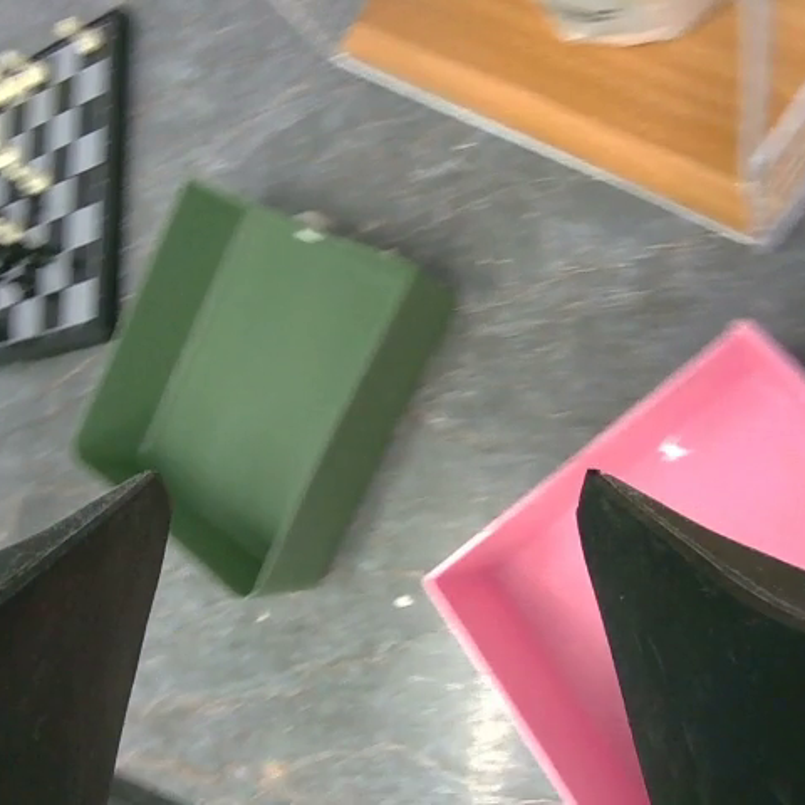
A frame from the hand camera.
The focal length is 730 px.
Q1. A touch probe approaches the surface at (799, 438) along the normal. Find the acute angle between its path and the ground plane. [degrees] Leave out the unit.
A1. 87

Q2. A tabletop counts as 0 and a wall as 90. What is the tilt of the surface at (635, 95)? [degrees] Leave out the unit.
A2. 0

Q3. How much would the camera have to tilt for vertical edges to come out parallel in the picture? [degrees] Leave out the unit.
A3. 60

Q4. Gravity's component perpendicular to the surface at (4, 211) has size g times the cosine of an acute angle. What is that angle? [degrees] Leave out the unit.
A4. 2

